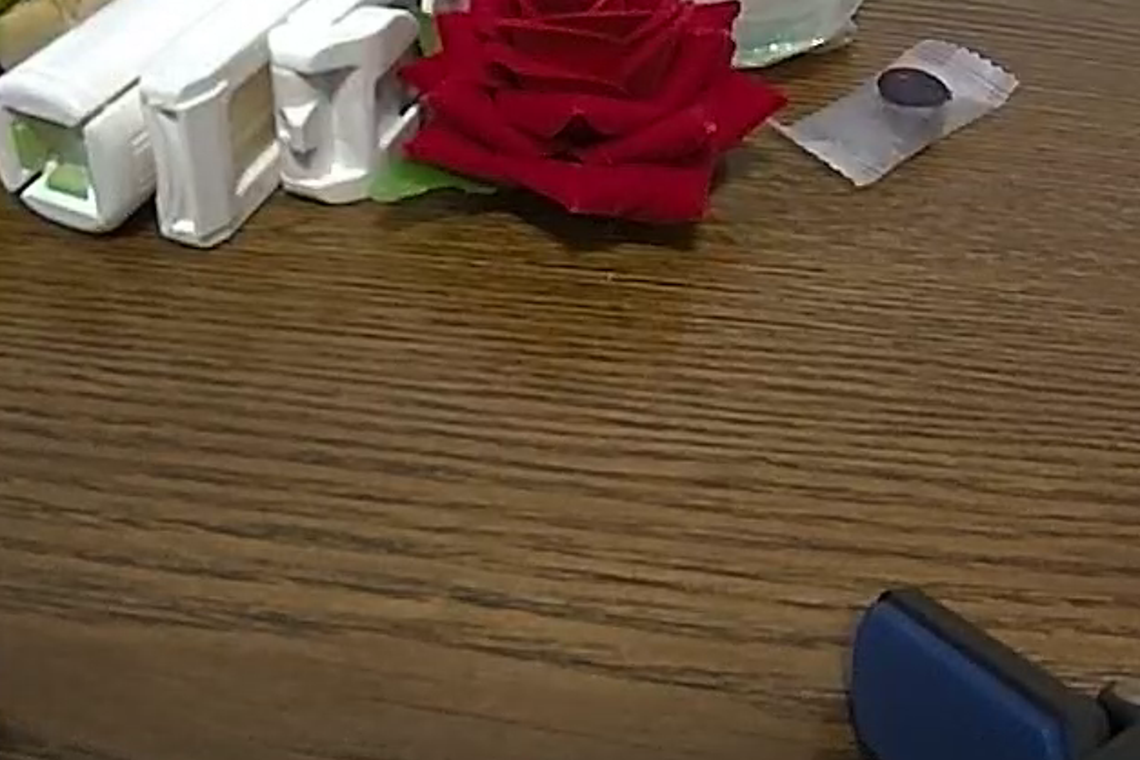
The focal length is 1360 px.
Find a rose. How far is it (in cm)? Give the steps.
Position in the image: (582, 86)
Endpoints: (437, 29), (751, 130)
Apparent size = sqrt((751 - 437)^2 + (130 - 29)^2) = 330 px
Real size: about 5.3 cm
Depth = focal length * real size / apparent size = 1360 * 5.3 / 330 = 21.8 cm
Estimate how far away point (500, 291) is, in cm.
21.1
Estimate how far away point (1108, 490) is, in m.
0.18
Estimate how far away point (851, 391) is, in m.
0.19
